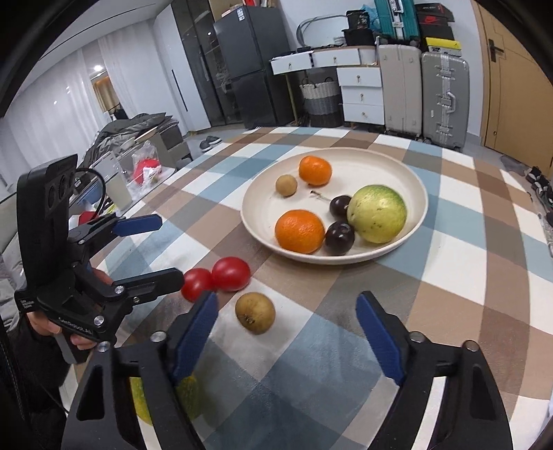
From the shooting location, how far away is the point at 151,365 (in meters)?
0.05

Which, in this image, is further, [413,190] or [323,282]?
[413,190]

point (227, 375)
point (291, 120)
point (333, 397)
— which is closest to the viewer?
point (333, 397)

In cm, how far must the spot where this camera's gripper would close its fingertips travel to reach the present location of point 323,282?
4.0

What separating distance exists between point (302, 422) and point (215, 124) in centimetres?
299.5

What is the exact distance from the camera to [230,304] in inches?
6.33

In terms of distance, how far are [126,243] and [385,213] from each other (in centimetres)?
35.0

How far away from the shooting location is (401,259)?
0.15 m

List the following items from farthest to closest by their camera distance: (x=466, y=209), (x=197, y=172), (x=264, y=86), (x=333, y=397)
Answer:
(x=264, y=86), (x=197, y=172), (x=466, y=209), (x=333, y=397)

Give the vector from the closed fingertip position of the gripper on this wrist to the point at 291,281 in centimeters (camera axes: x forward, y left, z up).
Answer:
(3.6, -0.3, 0.4)

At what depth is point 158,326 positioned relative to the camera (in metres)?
0.16

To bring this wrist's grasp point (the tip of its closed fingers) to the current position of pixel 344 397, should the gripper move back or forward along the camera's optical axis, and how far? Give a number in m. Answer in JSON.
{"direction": "back", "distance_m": 0.032}

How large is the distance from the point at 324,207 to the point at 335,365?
15.3 cm

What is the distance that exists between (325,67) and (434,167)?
5.415ft

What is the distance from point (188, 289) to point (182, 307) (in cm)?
2.6

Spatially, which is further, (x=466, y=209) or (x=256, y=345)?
(x=466, y=209)

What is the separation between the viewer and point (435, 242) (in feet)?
0.51

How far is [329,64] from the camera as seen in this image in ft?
3.80

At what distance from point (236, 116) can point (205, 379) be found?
2.61 m

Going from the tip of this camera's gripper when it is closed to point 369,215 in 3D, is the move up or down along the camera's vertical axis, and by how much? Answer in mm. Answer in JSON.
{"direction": "up", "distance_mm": 54}

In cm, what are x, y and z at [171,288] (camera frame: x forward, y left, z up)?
(13.2, 8.2, -3.5)

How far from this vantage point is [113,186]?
518 mm

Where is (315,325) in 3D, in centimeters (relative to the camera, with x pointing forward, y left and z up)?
(13.5, -2.0, -5.8)

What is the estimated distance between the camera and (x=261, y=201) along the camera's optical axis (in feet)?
0.78

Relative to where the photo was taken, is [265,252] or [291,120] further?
[291,120]

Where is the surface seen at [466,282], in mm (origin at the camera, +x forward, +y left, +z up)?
(122, -144, -35)

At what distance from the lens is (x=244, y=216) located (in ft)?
0.64
